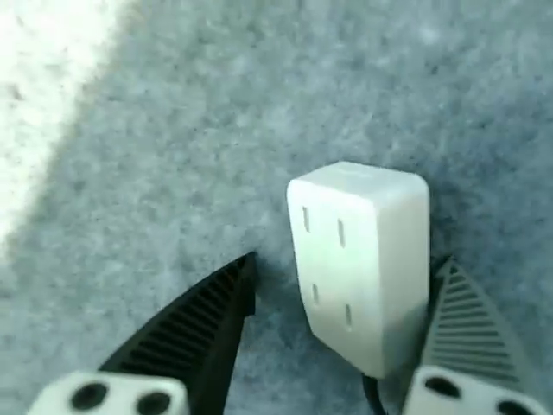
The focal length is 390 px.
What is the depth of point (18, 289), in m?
0.122
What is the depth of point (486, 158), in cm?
9.8
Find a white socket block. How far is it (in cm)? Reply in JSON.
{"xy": [359, 218], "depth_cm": 8.1}
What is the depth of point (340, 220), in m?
0.086
